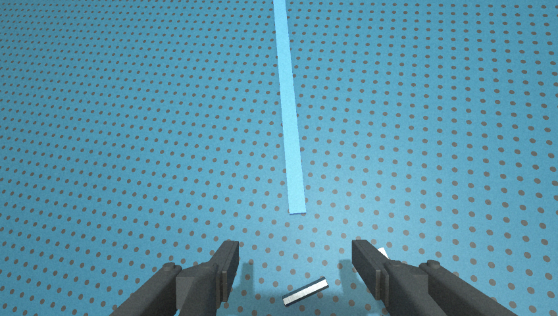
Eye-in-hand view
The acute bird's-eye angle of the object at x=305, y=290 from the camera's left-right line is 23°.
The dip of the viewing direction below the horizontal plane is 66°.
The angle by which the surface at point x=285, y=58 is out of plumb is 90°.
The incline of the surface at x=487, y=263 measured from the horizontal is 0°.
